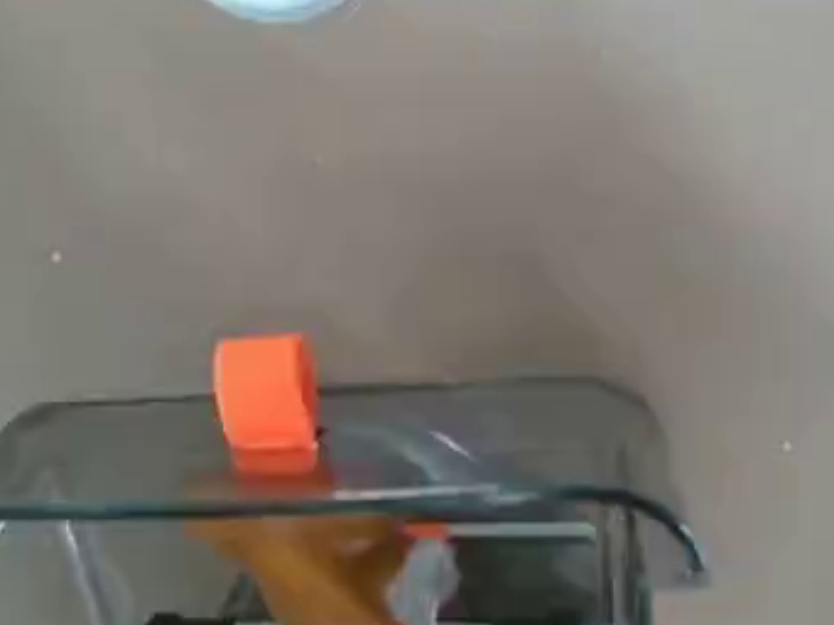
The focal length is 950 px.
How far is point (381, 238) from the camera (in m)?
0.27
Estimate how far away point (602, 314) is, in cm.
27.2
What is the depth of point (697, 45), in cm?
23.7
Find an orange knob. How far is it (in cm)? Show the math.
Location: (268, 395)
Endpoints: (266, 337), (266, 474)
Apparent size = 474 - 337 = 137 px
Physical size ≈ 2.3 cm
Distance from the camera = focal length × physical size / apparent size = 950 × 2.3 / 137 = 15.9 cm
